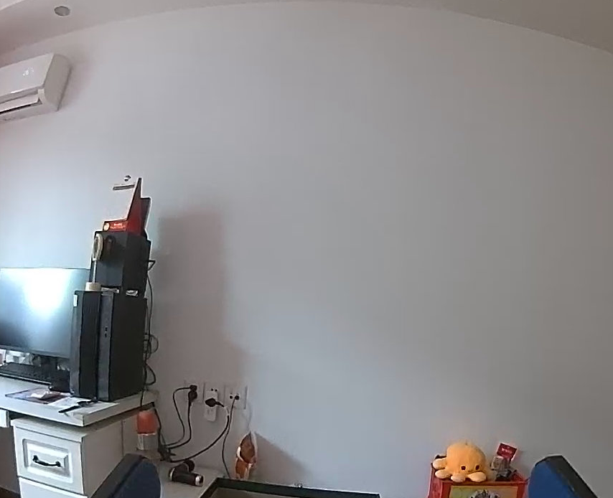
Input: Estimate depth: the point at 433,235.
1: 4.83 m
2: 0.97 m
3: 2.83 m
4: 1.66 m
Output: 4
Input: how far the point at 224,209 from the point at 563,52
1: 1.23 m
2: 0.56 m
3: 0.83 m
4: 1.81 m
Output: 4
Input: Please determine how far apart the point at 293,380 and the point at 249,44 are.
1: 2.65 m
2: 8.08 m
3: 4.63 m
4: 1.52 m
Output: 4
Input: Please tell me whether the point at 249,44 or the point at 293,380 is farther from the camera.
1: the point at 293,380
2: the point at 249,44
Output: 2
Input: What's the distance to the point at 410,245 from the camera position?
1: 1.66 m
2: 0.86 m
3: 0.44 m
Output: 1
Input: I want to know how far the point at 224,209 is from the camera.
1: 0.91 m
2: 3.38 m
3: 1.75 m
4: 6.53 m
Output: 3
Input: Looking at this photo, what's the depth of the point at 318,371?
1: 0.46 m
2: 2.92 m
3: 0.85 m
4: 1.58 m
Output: 4
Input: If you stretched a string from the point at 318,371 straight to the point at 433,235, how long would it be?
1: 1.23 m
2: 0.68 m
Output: 2
